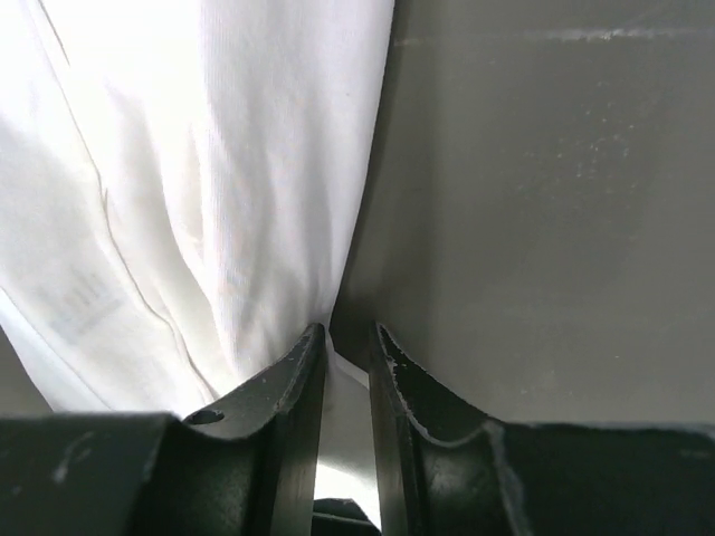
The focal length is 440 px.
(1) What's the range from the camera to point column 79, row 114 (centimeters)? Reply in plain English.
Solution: In this image, the depth of point column 79, row 114 is roughly 13.7 centimeters.
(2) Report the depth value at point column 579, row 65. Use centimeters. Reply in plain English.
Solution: Point column 579, row 65 is at a depth of 10.4 centimeters.
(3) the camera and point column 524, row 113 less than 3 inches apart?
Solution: No
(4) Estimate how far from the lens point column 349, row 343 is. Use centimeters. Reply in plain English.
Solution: Point column 349, row 343 is at a depth of 15.6 centimeters.
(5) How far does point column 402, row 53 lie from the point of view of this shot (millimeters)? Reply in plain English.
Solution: In this image, the depth of point column 402, row 53 is roughly 110 millimeters.
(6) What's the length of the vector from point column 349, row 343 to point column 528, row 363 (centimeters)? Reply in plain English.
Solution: A string stretched from point column 349, row 343 to point column 528, row 363 would measure 6.1 centimeters.
